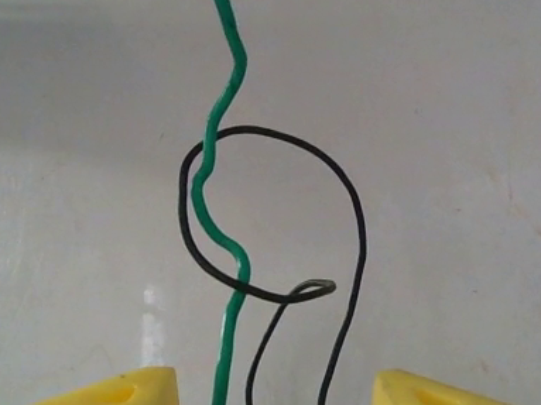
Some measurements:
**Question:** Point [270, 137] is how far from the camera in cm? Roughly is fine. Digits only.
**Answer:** 20

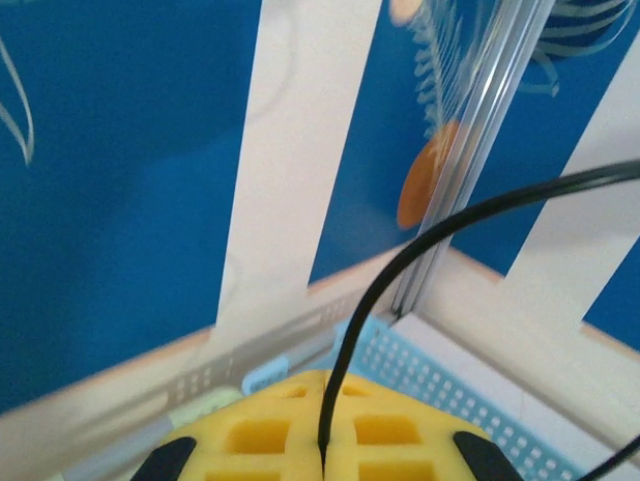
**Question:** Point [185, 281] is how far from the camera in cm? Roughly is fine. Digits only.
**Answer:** 33

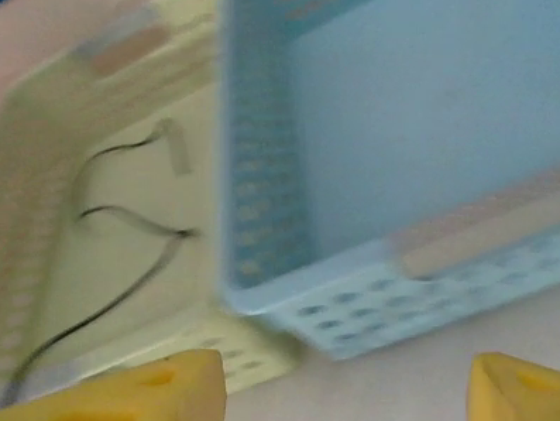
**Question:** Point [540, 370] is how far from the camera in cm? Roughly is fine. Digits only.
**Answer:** 8

